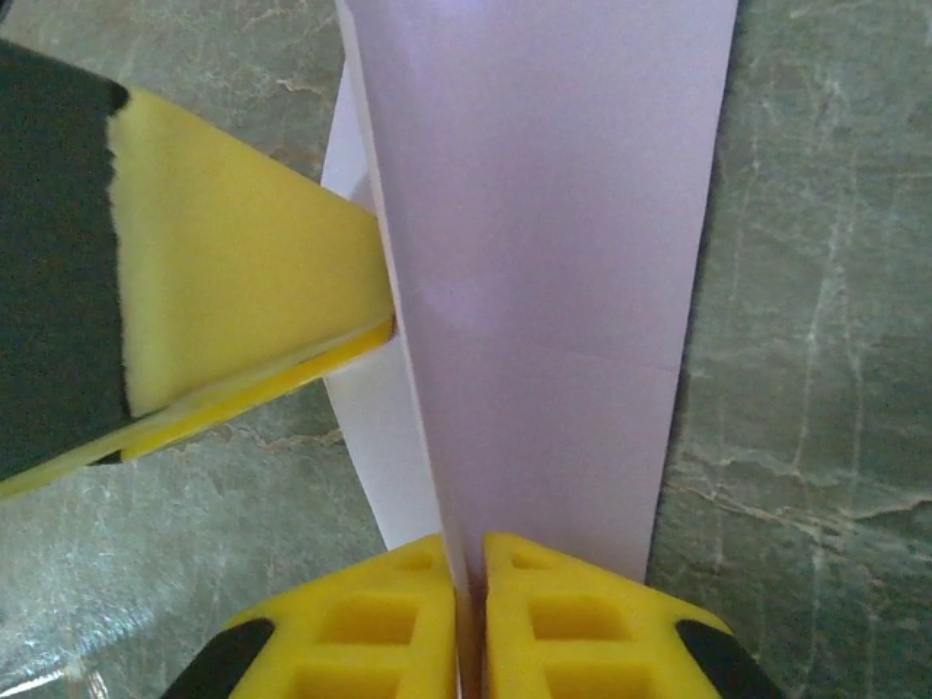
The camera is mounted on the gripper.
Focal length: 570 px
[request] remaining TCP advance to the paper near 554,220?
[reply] That'd be 1.1 in.
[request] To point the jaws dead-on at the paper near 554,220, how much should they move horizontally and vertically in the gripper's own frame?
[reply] Shift 0.5 in right and 1.9 in up.
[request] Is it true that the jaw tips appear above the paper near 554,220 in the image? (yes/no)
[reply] No.
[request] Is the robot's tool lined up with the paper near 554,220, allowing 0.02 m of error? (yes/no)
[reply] No.
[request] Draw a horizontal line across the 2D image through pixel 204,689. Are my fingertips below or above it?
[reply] In the 2D image, the fingertips are above pixel 204,689.
